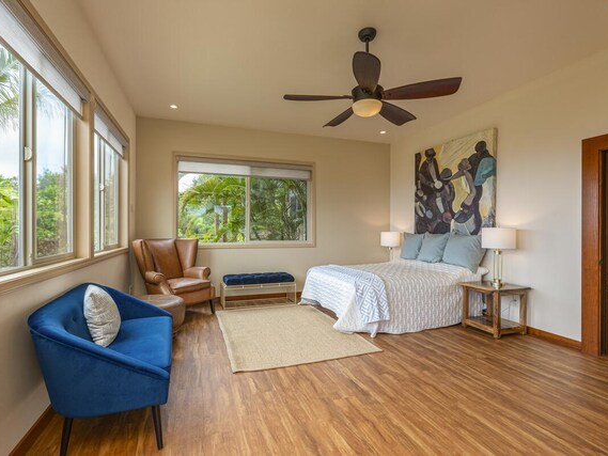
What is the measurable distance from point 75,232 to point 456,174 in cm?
464

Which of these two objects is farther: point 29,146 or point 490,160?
point 490,160

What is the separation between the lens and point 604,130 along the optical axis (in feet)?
9.86

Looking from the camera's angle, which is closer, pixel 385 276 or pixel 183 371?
pixel 183 371

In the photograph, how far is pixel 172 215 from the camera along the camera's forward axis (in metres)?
4.78

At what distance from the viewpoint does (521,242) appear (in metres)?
3.74

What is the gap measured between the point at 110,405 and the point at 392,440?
1521 mm

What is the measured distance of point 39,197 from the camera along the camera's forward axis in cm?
200

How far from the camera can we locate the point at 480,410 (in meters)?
2.07

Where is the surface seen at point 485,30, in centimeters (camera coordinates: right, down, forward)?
(151, -165, 266)

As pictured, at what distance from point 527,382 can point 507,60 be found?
2930 mm

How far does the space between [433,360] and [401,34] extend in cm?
286

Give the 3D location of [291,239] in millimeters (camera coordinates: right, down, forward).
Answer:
(-236, 211, 5605)

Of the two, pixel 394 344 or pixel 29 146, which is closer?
pixel 29 146

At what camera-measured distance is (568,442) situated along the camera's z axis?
1779 millimetres

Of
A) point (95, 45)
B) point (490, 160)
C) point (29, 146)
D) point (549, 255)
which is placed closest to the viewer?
point (29, 146)

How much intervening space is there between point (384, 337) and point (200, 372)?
6.28ft

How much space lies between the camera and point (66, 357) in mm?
1454

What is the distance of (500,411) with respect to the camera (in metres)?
2.07

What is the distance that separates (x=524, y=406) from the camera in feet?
6.99

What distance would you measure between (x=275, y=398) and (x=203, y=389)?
550 millimetres

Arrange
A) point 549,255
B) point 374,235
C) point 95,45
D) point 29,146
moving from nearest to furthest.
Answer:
point 29,146 → point 95,45 → point 549,255 → point 374,235

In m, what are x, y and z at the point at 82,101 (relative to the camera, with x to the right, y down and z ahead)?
(-1.83, -1.04, 2.55)
